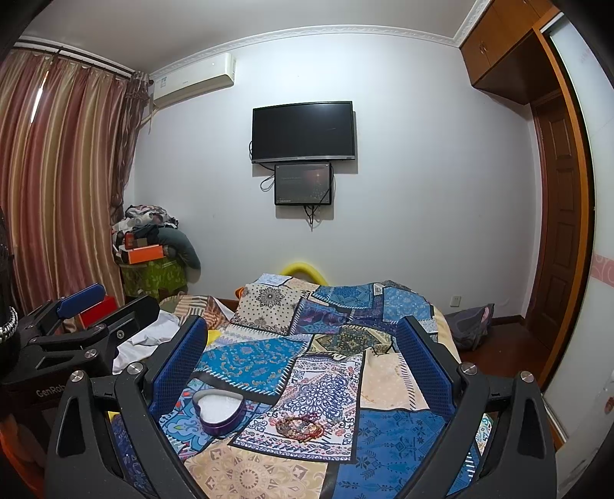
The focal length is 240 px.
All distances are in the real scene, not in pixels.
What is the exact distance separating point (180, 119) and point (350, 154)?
153.7 cm

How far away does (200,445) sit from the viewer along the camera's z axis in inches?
10.29

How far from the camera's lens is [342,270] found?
5.533 ft

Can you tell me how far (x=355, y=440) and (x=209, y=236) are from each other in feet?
5.964

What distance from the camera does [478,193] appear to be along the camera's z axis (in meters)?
1.362

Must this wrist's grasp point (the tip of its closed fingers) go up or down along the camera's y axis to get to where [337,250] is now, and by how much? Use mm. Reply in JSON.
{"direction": "up", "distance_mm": 63}

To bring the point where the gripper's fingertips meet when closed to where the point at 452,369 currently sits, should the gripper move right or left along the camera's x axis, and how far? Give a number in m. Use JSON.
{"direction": "right", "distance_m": 0.057}

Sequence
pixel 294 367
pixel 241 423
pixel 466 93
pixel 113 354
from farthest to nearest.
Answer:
pixel 466 93
pixel 294 367
pixel 241 423
pixel 113 354

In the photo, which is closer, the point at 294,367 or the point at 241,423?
the point at 241,423

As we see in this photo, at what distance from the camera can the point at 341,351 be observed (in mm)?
590

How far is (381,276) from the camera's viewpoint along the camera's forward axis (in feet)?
5.380

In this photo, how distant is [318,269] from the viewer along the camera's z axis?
5.642 ft

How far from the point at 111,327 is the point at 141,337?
898 mm

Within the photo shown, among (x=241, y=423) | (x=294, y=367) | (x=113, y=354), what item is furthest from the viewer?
(x=294, y=367)

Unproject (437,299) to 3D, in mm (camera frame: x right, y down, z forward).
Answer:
(1068, 353, 1586)

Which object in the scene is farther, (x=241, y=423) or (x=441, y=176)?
(x=441, y=176)

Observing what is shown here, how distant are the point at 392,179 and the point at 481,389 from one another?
1.649 metres

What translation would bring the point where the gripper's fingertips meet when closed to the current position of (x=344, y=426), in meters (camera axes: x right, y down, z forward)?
(0.070, 0.231, 0.164)

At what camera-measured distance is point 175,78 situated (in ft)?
4.913

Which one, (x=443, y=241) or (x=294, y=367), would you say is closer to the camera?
(x=294, y=367)

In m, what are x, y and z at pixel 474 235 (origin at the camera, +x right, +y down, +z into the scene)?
(1.325, -0.144, 1.430)

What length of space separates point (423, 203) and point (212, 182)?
5.242 feet

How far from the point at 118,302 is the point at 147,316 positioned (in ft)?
6.515

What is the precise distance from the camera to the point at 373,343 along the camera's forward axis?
2.059 feet

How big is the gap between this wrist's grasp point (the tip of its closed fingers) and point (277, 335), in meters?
0.678

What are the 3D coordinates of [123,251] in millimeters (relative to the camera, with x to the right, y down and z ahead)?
(-1335, -17, 1450)

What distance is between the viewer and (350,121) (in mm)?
1402
